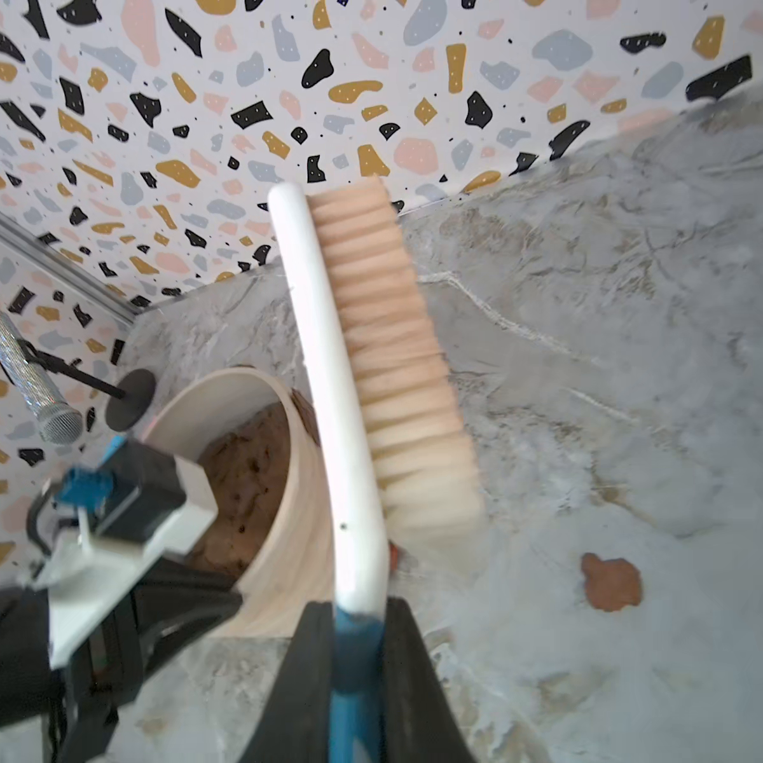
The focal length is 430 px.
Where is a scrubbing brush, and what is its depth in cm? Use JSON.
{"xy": [373, 462], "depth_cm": 9.4}
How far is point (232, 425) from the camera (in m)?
0.421
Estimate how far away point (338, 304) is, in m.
0.111
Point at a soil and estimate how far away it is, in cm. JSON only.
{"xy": [246, 459], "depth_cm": 40.6}
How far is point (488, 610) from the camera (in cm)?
35.7
